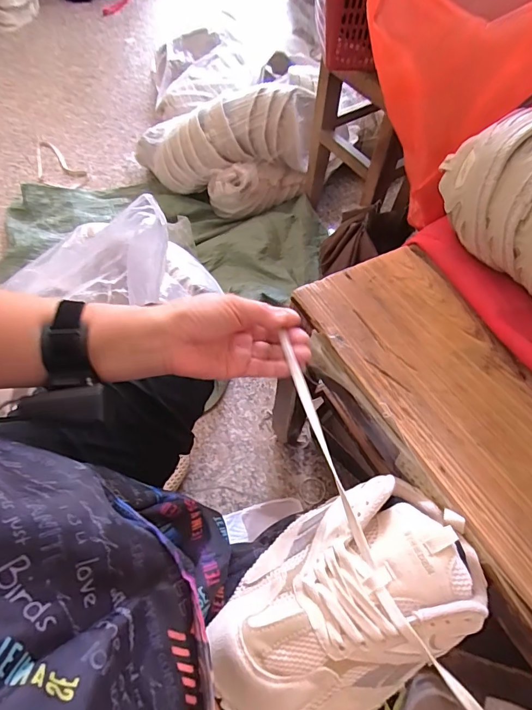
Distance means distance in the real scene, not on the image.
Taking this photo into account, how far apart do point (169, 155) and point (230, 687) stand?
1.060 meters

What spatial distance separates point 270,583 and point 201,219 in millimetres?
935

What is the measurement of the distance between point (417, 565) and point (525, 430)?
0.163 meters

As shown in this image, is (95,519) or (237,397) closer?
(95,519)

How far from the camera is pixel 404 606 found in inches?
11.65

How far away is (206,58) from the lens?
45.43 inches

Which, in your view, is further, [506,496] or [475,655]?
[475,655]

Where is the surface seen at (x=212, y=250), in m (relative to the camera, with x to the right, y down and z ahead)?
(-0.131, -0.258, 1.024)

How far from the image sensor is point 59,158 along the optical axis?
113.1 cm

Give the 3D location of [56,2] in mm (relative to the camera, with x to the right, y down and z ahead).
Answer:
(-666, -1123, 1321)

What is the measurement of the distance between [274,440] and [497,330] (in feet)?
1.679

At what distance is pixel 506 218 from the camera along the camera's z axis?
37.9 centimetres

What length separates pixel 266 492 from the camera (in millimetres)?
773

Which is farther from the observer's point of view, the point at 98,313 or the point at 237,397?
the point at 237,397

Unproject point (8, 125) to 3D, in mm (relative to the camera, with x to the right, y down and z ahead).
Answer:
(-722, -644, 1166)

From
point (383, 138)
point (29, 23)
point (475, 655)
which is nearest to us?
point (475, 655)

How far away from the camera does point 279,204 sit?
1117mm

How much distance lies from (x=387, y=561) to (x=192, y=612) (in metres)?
0.144

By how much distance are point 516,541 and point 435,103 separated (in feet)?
1.497

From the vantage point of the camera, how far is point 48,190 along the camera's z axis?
105.5 cm

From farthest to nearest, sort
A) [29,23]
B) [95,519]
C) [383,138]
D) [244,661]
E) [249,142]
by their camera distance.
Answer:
[29,23] > [249,142] > [383,138] > [244,661] > [95,519]

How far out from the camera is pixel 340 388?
1.390 feet

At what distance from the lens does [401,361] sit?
40.3 cm
